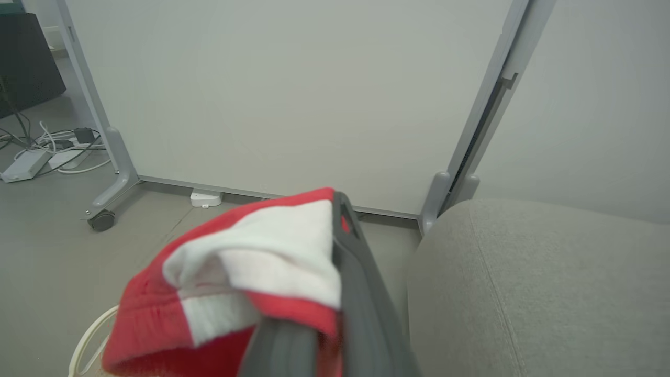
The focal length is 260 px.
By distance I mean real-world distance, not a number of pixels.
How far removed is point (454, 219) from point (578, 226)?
0.549 feet

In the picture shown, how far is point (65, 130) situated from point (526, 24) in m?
1.71

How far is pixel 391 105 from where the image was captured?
1.933 ft

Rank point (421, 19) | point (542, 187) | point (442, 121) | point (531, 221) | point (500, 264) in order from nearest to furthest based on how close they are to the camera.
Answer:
point (500, 264)
point (531, 221)
point (421, 19)
point (442, 121)
point (542, 187)

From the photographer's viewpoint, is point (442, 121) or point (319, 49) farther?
point (442, 121)

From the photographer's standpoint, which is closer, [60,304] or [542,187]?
[60,304]

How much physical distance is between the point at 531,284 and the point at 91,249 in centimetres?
95.3

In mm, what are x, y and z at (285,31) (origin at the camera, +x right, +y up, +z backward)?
(-101, 322, -526)

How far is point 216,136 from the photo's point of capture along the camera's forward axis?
69.0cm

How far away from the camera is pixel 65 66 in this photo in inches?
68.77

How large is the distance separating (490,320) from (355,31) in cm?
53.3

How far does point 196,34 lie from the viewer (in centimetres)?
54.5

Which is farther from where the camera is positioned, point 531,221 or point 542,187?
point 542,187

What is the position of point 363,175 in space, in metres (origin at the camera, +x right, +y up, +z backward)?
(0.083, 0.030, -0.710)

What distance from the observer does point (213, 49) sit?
0.56m

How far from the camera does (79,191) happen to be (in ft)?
2.73

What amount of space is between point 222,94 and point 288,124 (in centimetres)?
17.4

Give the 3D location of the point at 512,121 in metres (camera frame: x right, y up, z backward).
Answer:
(0.411, 0.148, -0.574)

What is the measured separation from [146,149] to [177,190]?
0.19m

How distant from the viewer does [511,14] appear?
0.46m

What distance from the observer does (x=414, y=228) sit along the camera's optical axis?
84.3cm

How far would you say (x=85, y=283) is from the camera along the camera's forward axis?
22.77 inches

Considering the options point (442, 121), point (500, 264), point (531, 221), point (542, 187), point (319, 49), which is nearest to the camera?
point (500, 264)
